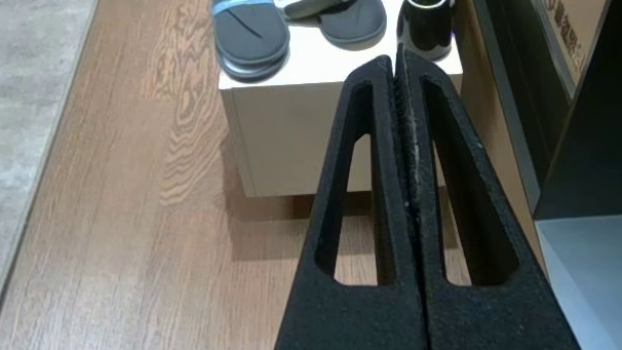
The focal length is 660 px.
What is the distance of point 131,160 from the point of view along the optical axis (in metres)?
1.448

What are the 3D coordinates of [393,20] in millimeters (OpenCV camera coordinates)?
(133, -261, 1075)

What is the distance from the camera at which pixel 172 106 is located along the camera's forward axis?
1.535m

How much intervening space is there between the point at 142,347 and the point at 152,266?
6.24 inches

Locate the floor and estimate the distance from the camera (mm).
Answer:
(134, 225), 1352 mm

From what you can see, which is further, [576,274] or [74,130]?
[74,130]

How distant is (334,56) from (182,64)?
691mm

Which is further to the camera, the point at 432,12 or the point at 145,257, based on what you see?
the point at 145,257

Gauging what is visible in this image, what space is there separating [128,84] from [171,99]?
0.123 m

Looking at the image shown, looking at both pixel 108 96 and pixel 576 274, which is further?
pixel 108 96

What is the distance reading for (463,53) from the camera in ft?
4.093

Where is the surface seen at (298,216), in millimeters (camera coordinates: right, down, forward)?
(-31, 75, 1331)

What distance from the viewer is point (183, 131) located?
149.1cm

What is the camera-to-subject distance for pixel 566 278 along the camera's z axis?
2.681 feet

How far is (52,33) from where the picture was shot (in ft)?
5.604

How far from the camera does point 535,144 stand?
921mm

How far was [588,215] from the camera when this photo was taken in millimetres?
867

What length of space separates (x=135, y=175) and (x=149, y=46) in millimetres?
402
